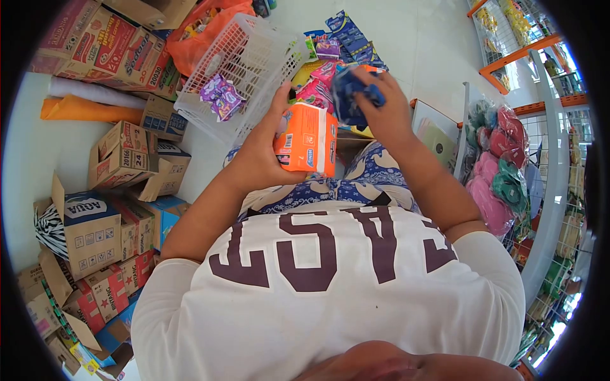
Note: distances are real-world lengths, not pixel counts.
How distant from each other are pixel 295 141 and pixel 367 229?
5.36 inches

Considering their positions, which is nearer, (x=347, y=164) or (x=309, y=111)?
(x=309, y=111)

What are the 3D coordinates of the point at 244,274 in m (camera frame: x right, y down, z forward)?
(-0.050, 0.075, 0.156)

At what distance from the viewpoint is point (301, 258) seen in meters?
0.17

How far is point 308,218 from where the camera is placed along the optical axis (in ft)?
0.72

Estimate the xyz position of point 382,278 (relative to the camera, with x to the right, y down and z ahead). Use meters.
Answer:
(0.068, 0.075, 0.142)

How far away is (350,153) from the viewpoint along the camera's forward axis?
3.053ft

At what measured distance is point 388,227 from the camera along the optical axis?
0.18 m

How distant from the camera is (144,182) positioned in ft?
2.46

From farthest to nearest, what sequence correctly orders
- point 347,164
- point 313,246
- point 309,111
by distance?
point 347,164 → point 309,111 → point 313,246

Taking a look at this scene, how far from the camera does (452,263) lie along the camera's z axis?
137 mm

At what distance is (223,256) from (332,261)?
0.341 feet

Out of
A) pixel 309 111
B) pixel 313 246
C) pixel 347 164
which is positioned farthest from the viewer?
pixel 347 164

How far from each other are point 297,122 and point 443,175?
0.24 metres

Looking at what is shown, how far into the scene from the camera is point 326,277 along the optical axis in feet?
0.52

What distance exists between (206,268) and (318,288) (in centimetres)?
11.0

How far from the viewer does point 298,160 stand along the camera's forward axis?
0.24 m

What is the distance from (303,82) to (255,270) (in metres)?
0.76

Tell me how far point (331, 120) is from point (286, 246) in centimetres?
19.1

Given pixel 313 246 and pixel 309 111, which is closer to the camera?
pixel 313 246

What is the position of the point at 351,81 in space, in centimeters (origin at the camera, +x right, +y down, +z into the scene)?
(7.4, -16.1, 25.2)

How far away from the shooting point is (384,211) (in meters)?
0.22
